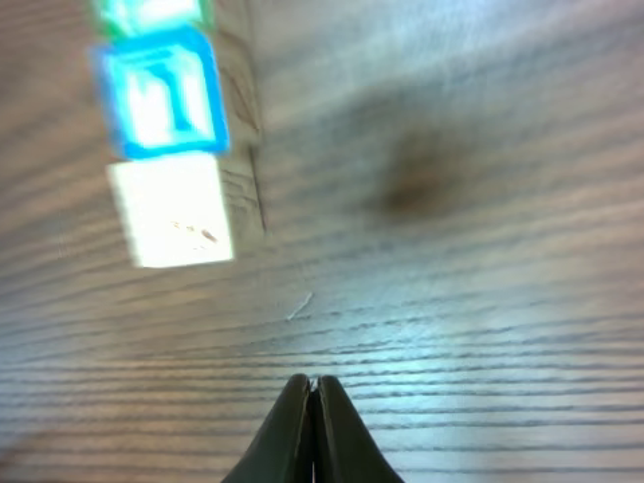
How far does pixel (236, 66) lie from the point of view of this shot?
135 mm.
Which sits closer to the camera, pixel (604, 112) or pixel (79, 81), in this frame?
Pixel (604, 112).
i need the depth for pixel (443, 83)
127 mm.
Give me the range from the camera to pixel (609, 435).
148 mm.
